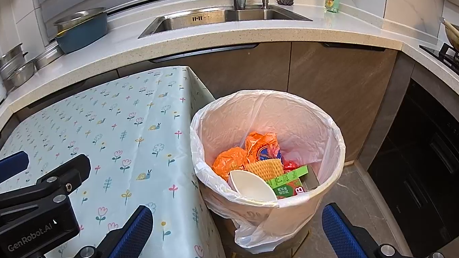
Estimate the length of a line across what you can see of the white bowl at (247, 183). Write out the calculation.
Physical size ≈ 7.5 cm
Opposite edges: (229, 176), (275, 195)
Size in the image = √((275 − 229)² + (195 − 176)²) = 50 px
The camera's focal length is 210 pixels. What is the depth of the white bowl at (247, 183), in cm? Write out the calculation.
Distance = focal length × physical size ÷ size in the image = 210 × 7.5 ÷ 50 = 31.5 cm
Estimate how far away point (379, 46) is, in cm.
56.9
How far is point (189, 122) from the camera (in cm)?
33.2
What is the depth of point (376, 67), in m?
0.647
